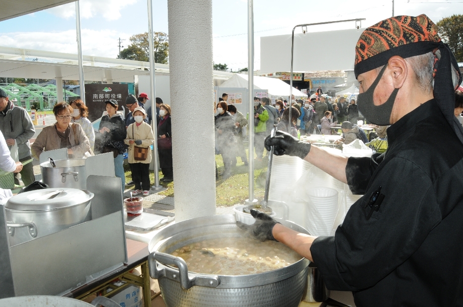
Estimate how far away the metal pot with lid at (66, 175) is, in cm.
240.8
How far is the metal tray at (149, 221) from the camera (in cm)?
255.5
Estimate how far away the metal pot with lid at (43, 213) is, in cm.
146.9
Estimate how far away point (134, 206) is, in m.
2.643
